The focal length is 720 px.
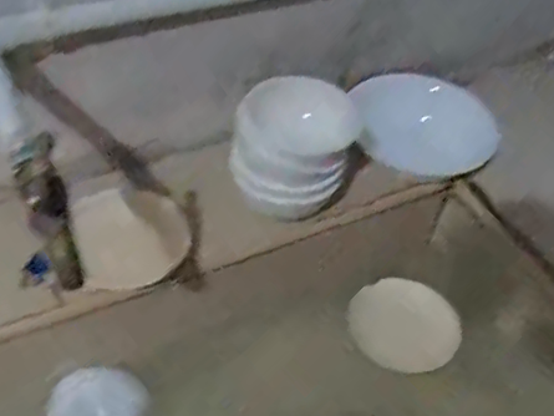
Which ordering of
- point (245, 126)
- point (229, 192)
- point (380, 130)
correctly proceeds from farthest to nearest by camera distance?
point (380, 130)
point (229, 192)
point (245, 126)

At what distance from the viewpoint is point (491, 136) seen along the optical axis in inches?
30.16

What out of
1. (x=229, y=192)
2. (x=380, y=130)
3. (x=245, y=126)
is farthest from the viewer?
(x=380, y=130)

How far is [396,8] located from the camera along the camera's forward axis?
2.488 feet

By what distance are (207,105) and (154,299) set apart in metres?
0.193

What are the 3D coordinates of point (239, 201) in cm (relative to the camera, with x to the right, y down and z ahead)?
(-3.7, -0.7, 71.3)

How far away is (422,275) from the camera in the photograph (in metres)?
0.733

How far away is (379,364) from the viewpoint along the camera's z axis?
678 mm

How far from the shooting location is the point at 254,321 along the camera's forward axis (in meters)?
0.669

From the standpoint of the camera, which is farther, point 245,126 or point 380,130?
point 380,130

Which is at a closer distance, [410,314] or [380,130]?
[410,314]

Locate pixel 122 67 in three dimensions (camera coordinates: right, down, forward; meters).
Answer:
(-0.144, -0.130, 0.667)

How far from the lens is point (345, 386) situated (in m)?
0.676

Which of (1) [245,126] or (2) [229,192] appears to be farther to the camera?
(2) [229,192]

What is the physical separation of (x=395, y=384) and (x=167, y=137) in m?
0.320

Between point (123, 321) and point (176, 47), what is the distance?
25.9 centimetres

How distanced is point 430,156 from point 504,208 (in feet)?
0.326

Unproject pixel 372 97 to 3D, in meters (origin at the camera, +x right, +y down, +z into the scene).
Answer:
(0.107, -0.123, 0.802)

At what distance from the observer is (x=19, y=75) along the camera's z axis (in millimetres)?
636

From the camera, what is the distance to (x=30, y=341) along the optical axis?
63.1 cm

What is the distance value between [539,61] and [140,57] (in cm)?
55.0

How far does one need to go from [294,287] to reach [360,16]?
0.999 feet

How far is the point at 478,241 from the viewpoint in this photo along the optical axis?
28.10 inches
